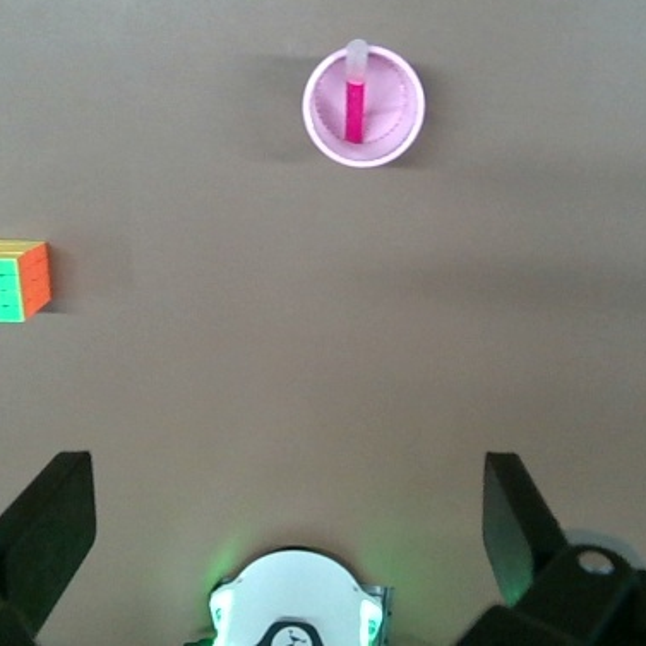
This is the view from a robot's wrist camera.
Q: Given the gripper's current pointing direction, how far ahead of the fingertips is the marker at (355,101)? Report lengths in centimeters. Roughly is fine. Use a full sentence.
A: The axial distance from the jaws to the marker at (355,101) is 38cm.
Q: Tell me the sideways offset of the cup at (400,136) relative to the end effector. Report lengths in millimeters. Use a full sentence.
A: Centering the tool tip on the cup at (400,136) calls for a sideways translation of 64mm to the right.
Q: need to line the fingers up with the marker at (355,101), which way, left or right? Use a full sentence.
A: To reach the marker at (355,101), the hand has to go right.
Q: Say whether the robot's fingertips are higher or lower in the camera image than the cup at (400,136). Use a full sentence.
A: In the camera image, the robot's fingertips appear lower than the cup at (400,136).
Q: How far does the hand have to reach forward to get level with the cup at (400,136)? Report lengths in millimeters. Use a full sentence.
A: For the fingertips to be even with the cup at (400,136), the arm must advance 376mm.
